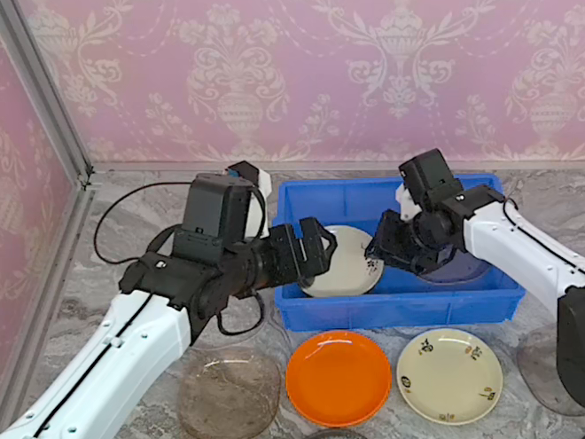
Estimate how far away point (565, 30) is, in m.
1.05
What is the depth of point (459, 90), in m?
1.14
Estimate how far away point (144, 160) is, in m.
1.27
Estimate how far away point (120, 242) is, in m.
1.13
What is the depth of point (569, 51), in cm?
107.9
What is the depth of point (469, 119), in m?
1.19
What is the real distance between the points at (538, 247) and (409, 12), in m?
0.49
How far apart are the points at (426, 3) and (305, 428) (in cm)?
65.5
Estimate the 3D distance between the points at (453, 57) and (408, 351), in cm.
48.4
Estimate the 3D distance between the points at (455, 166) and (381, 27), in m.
0.33
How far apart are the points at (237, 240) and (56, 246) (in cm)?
67.9
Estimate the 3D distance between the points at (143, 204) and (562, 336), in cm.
80.9
